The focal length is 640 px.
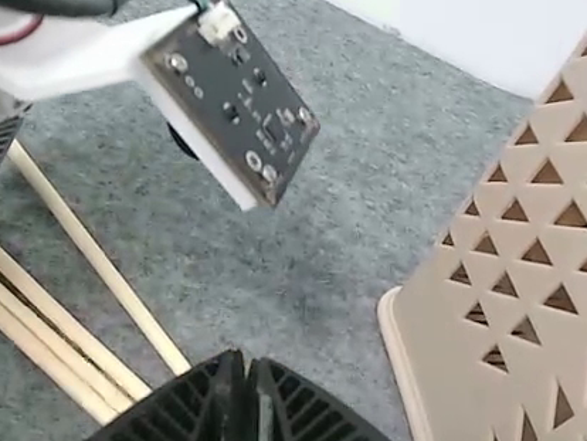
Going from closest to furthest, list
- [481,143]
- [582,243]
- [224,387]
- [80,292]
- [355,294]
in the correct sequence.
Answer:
[224,387] < [582,243] < [80,292] < [355,294] < [481,143]

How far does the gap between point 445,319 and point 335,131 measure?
14.1 centimetres

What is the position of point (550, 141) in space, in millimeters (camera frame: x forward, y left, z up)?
(178, -71, 22)

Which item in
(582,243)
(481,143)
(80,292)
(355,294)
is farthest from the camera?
(481,143)

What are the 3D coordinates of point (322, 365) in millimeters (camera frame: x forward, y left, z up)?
(230, -11, -53)

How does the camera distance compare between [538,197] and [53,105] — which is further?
[53,105]

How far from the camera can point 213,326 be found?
0.225m

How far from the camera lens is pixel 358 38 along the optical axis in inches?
15.86

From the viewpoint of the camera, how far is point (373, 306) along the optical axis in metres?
0.257

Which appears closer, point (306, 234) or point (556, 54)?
point (306, 234)

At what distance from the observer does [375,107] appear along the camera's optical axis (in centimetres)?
35.7

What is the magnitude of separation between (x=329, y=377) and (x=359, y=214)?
0.090m

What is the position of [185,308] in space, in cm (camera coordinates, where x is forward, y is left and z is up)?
(22.6, 3.9, -3.1)

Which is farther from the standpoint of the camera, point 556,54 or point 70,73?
point 556,54

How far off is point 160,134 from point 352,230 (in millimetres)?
94

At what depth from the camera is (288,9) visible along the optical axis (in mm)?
397

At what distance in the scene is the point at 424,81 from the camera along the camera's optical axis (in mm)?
394

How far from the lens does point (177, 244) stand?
0.245 metres

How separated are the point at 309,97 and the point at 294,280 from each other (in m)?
0.126

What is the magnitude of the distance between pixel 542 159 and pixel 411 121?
7.26 inches

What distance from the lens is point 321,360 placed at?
23.1cm

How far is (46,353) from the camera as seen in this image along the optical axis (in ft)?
0.644

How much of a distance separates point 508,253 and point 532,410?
45mm
